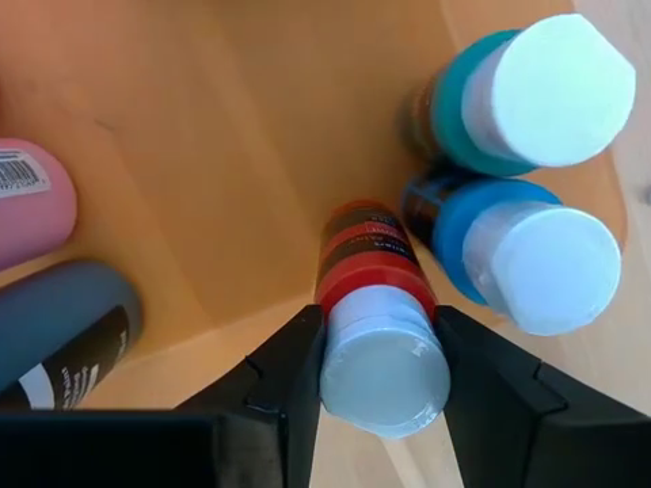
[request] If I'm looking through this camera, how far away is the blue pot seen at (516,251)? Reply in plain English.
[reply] The camera is 0.085 metres from the blue pot seen at (516,251).
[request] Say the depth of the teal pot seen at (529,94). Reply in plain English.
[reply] The camera is 0.078 metres from the teal pot seen at (529,94).
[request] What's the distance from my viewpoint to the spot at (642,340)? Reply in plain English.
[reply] That's 0.197 metres.
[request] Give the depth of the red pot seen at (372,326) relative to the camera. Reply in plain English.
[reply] The camera is 0.086 metres from the red pot seen at (372,326).
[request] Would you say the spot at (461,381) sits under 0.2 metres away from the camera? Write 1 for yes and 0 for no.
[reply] 1
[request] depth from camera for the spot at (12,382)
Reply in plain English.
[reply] 0.116 metres or so.
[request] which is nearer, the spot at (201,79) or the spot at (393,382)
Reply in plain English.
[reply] Looks like the spot at (393,382).
